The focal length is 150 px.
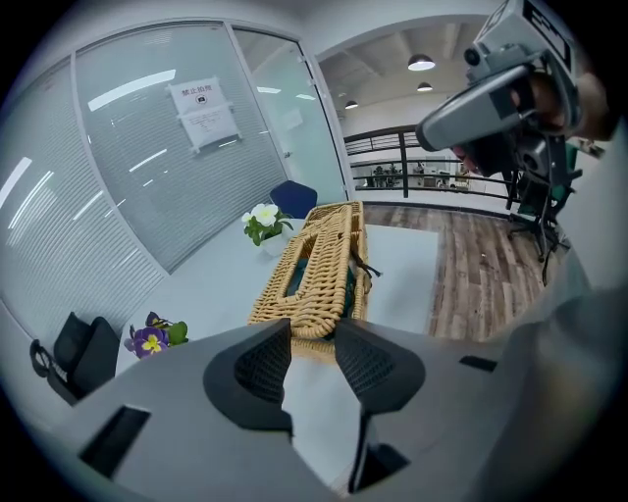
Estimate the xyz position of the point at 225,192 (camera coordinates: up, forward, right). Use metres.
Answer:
(0.345, 0.817, -0.548)

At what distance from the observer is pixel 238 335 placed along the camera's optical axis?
0.074 m

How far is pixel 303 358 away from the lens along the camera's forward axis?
186mm

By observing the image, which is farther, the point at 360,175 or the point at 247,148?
the point at 360,175

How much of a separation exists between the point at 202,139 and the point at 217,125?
0.135 metres

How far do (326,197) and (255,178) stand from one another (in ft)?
4.211

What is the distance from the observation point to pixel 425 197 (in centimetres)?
146.2

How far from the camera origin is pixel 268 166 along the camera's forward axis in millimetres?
1009

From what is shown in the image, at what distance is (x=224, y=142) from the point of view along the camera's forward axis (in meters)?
0.730

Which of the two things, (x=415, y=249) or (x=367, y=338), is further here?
(x=415, y=249)

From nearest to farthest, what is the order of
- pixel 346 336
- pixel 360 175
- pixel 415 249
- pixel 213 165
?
pixel 346 336 → pixel 415 249 → pixel 213 165 → pixel 360 175

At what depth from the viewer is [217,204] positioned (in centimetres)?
79.4

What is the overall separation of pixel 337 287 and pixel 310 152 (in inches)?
79.31

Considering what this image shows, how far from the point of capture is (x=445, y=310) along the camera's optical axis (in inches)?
26.46

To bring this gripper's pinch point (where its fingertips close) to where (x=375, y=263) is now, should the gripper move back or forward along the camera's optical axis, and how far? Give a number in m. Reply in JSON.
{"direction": "forward", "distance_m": 0.166}

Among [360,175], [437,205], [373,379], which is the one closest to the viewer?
[373,379]

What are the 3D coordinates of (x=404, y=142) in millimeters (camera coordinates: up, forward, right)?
(1178, 1292, 1027)

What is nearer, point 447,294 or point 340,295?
point 340,295

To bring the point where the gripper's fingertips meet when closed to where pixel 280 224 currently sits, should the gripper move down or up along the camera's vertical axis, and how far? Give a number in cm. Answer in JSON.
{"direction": "up", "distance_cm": 11.4}

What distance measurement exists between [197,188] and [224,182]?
0.549 ft

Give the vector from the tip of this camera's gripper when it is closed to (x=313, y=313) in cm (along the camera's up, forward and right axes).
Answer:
(-0.2, 0.8, -0.7)

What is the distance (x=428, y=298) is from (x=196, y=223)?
1023mm

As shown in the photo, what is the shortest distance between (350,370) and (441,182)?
2270 mm

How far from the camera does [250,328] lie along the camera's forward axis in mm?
86

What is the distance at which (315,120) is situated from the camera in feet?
4.670

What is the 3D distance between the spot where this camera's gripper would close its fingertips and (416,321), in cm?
15.9

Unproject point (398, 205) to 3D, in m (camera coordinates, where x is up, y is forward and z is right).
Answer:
(0.518, 1.626, 1.051)
